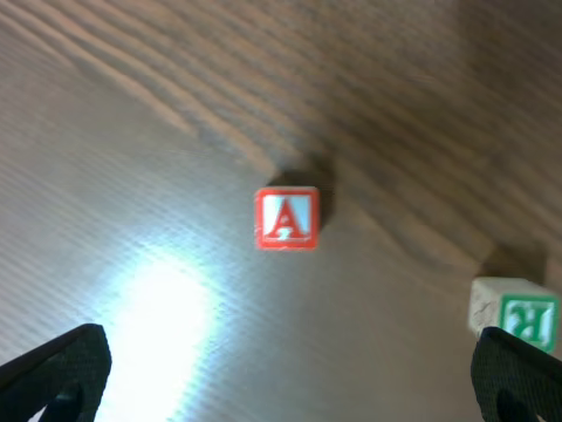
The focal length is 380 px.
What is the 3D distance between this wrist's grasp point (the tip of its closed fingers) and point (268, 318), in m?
0.130

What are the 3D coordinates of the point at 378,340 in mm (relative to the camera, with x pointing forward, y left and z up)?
(221, -57, -76)

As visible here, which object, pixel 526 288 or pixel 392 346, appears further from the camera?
pixel 392 346

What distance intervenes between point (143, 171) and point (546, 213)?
0.748 feet

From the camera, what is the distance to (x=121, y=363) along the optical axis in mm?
228

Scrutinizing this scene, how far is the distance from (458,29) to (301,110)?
95 mm

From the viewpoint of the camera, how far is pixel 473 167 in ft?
0.684

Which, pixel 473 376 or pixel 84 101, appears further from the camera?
pixel 84 101

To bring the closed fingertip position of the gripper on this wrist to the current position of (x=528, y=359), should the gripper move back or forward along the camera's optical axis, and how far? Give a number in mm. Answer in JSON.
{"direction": "back", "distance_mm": 21}

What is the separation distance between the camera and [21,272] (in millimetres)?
225

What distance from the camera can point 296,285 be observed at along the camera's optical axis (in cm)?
21.9

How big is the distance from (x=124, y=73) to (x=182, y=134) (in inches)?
1.80

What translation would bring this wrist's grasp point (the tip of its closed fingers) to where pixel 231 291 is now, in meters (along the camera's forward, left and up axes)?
(0.126, 0.029, -0.013)

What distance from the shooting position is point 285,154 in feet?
0.695

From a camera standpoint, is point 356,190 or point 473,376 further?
point 356,190

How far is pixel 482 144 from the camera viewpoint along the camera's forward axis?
0.207 meters

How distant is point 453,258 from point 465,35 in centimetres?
12.2

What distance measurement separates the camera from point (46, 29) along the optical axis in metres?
0.210

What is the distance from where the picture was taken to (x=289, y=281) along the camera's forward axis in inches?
8.63

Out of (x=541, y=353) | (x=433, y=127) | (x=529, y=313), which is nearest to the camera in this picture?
(x=541, y=353)

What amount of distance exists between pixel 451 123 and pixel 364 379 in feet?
0.508

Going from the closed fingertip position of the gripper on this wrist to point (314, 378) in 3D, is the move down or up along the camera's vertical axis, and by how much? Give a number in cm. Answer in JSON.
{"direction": "down", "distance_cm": 6.5}

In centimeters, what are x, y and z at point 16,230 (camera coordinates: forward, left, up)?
(22.2, 15.4, -1.1)

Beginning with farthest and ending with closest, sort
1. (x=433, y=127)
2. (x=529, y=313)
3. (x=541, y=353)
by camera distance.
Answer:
1. (x=433, y=127)
2. (x=529, y=313)
3. (x=541, y=353)

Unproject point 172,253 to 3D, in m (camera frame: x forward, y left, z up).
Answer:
(0.220, 0.062, -0.025)

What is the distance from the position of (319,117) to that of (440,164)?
72mm

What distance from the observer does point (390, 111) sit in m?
0.207
